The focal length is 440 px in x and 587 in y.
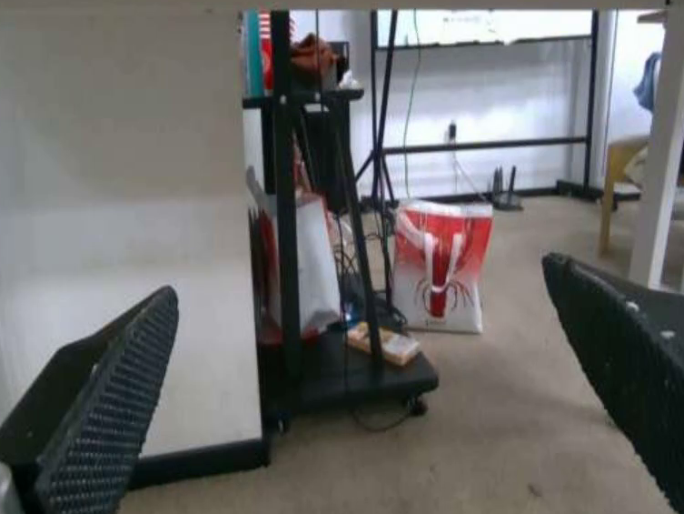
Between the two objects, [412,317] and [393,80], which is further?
[393,80]

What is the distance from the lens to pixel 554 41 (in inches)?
114.41

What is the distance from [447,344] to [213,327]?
0.783m

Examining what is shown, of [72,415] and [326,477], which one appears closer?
[72,415]

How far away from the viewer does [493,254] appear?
214.2 centimetres

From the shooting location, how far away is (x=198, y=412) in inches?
33.78

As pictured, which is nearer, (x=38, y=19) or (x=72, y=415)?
(x=72, y=415)

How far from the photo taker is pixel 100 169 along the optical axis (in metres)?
0.728

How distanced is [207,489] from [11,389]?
0.384 metres

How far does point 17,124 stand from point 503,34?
2.683 meters

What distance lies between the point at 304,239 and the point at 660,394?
100.5 centimetres

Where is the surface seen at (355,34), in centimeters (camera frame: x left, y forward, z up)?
(-8.4, 265.8, 101.1)

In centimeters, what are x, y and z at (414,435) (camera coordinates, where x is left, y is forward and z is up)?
(-16.2, 99.2, -29.7)

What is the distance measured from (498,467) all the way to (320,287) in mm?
491

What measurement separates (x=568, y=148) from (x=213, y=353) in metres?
3.193

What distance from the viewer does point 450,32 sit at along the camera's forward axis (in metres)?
2.630

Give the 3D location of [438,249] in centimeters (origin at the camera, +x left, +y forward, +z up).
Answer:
(-29.3, 135.7, 1.6)

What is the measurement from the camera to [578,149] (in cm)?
327.1

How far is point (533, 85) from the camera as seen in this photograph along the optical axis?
314.0 cm

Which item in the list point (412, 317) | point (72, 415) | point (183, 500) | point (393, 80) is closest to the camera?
point (72, 415)

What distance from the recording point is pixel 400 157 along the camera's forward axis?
3000 millimetres

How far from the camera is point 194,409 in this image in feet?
2.805

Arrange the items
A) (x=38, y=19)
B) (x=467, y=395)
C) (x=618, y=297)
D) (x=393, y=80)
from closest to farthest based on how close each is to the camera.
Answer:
1. (x=618, y=297)
2. (x=38, y=19)
3. (x=467, y=395)
4. (x=393, y=80)
